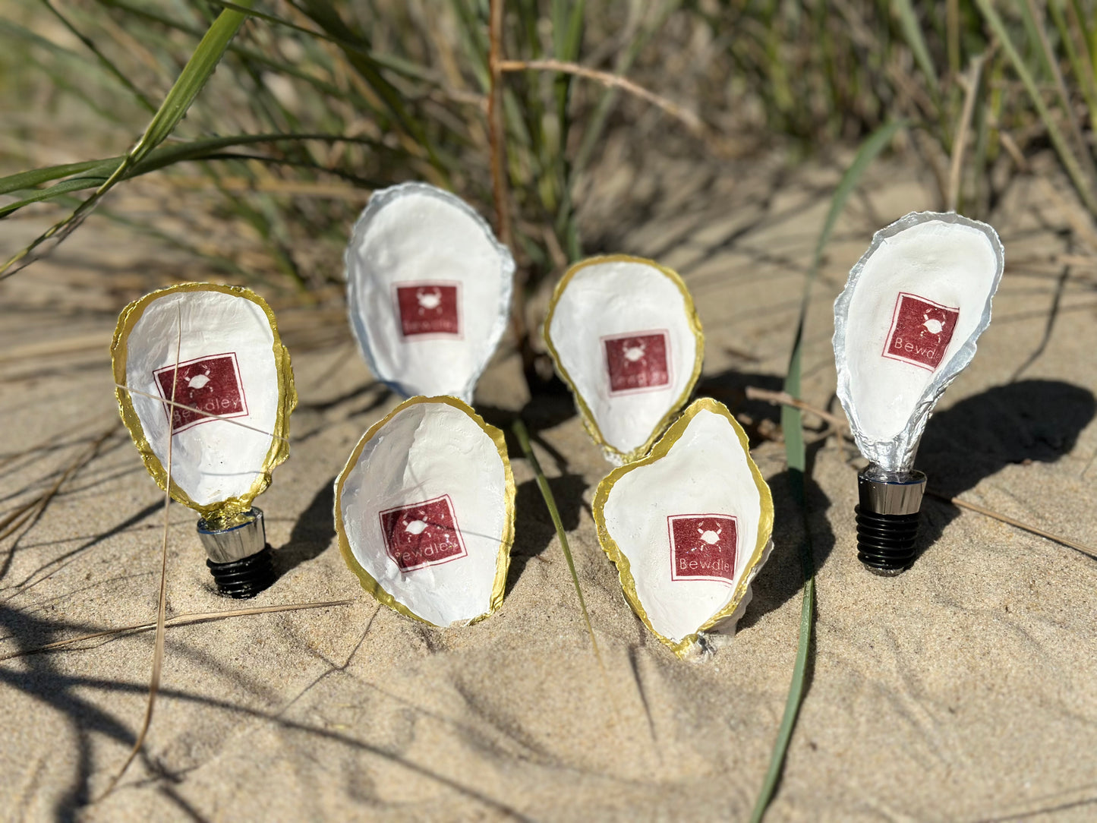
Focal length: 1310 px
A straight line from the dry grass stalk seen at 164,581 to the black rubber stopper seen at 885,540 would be 9 in long.
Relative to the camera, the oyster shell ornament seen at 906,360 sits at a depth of 18 in.
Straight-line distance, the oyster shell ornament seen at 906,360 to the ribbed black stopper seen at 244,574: 9 in.
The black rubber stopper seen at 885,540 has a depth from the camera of 17 in.
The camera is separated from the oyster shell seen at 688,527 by 17 in.
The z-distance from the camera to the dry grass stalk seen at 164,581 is 16 in.
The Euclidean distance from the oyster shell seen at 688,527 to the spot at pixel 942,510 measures 4 in.
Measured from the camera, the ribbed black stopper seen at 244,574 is 18 in away.
